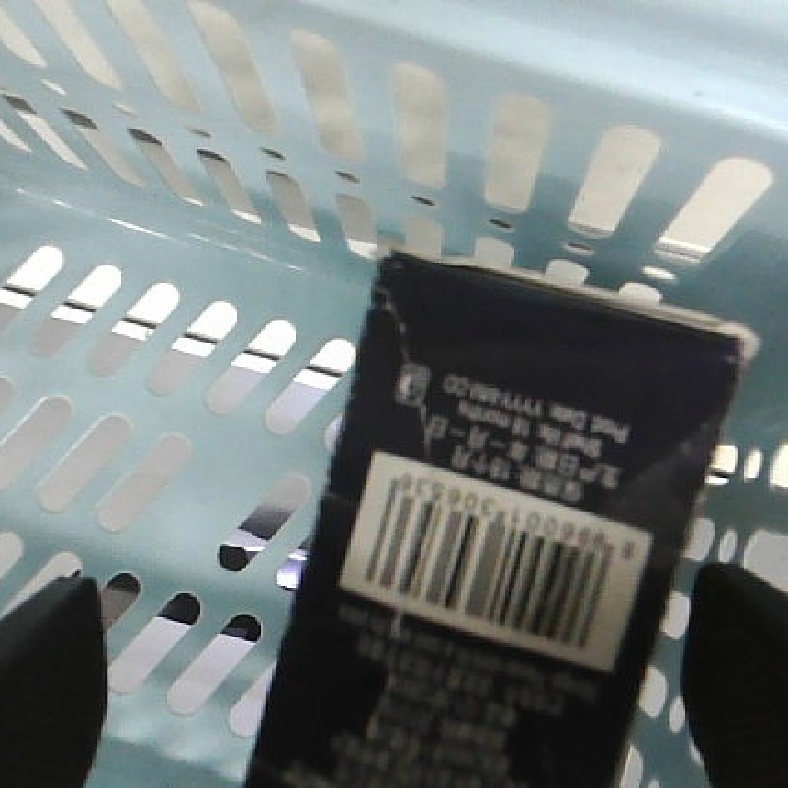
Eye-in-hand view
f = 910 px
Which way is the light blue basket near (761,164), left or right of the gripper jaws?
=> right
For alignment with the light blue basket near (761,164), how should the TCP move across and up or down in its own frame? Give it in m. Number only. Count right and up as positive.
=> [0.051, 0.058]
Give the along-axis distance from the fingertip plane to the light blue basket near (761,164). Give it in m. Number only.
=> 0.027
